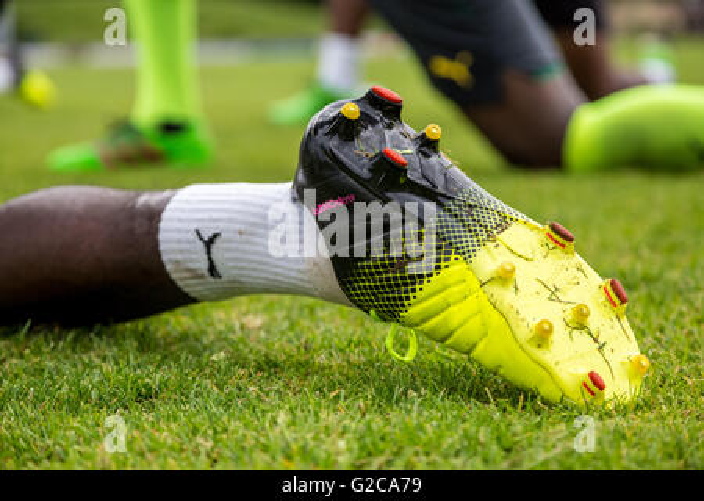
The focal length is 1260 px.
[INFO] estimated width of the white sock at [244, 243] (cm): 9.0
